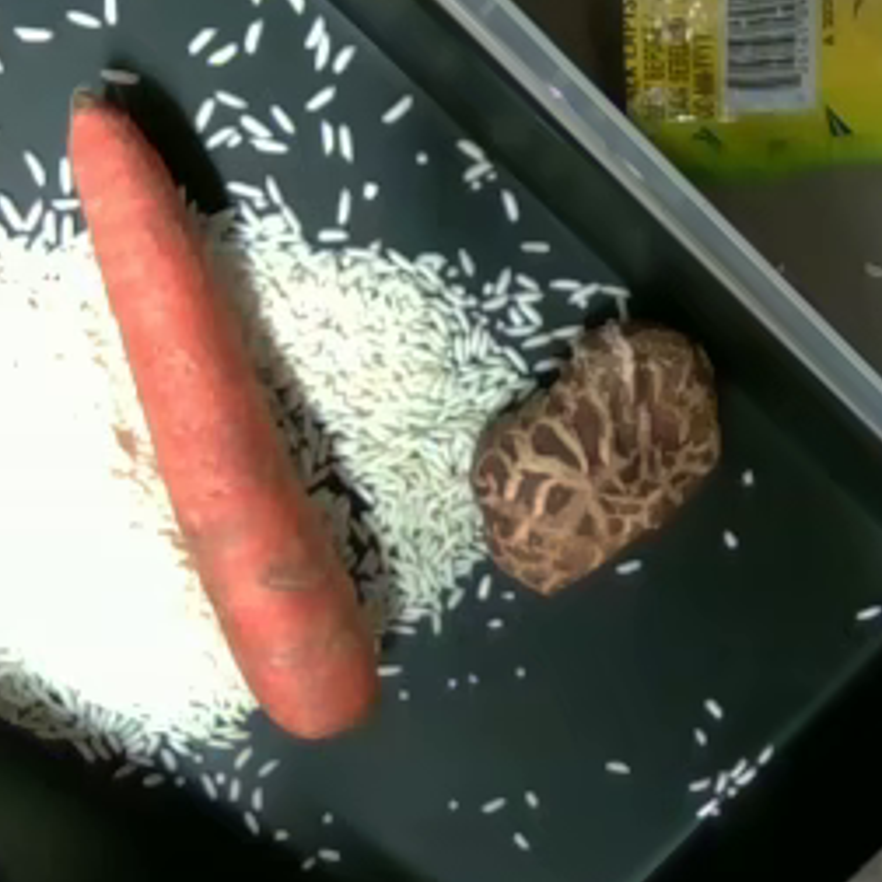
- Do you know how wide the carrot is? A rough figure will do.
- approx. 1 in
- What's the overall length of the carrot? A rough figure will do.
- approx. 5 in
